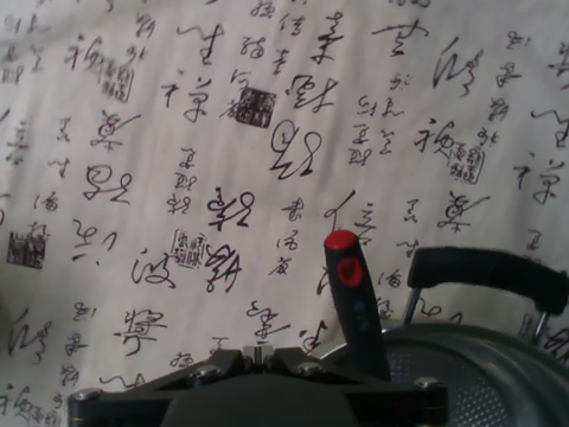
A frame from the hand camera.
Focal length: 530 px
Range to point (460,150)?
Roughly 0.460 m
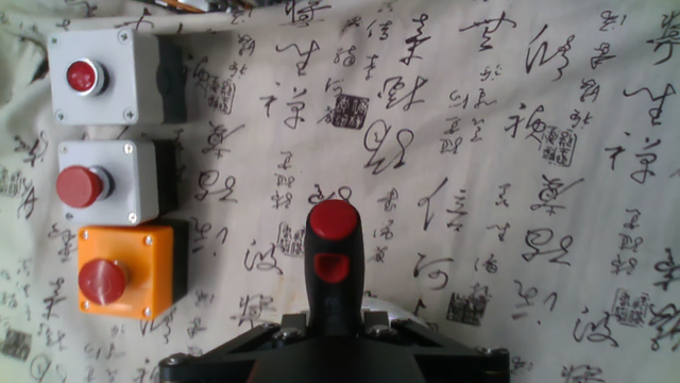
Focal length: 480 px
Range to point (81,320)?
Roughly 0.496 m
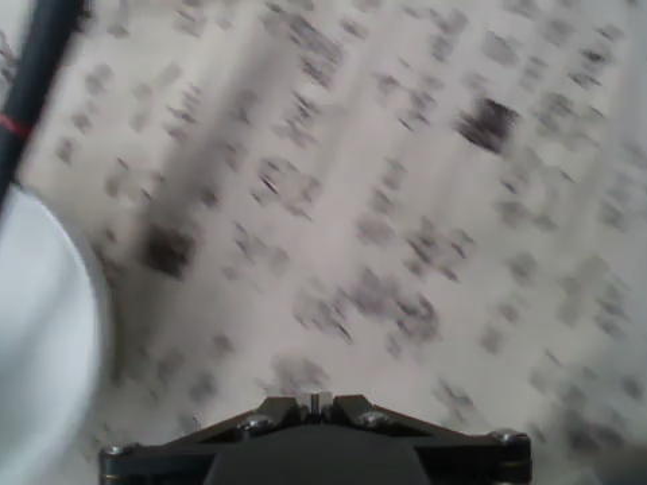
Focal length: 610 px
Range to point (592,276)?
Roughly 0.405 m
